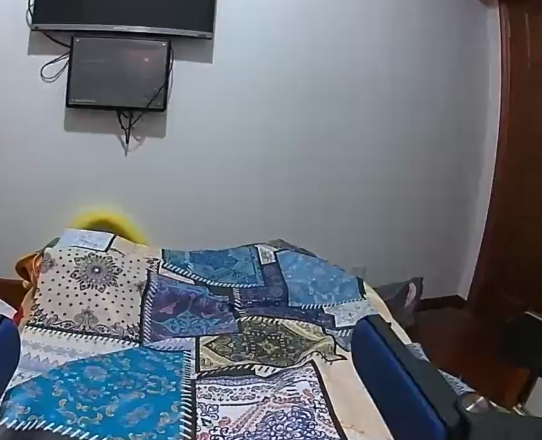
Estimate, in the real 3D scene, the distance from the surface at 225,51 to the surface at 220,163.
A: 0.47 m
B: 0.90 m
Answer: A
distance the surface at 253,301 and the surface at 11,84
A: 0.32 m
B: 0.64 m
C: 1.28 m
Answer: C
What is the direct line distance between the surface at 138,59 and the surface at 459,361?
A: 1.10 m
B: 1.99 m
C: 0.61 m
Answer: B
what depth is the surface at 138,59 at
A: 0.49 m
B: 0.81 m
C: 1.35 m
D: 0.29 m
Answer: C
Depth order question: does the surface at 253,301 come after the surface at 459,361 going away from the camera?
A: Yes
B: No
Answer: B
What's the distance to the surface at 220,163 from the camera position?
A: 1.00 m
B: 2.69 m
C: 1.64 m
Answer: C
